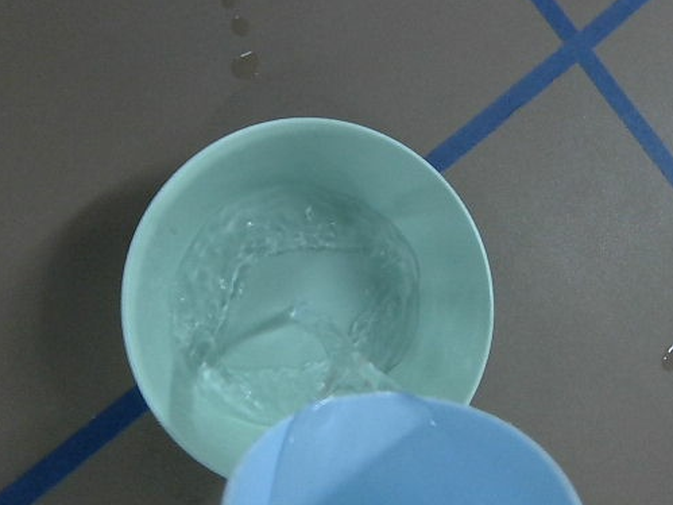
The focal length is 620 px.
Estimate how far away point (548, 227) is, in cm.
26.8
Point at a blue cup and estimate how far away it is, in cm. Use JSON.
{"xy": [374, 490], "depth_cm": 15.7}
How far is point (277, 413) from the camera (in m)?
0.23
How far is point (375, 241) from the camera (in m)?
0.24
